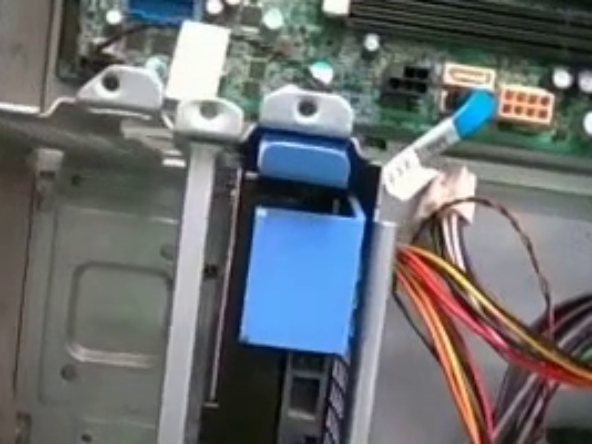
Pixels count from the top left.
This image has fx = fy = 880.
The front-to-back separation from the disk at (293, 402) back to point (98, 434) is fifteen centimetres.
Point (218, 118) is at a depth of sixteen centimetres.
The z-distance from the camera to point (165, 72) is thirty centimetres.
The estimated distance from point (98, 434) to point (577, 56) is twenty-two centimetres.
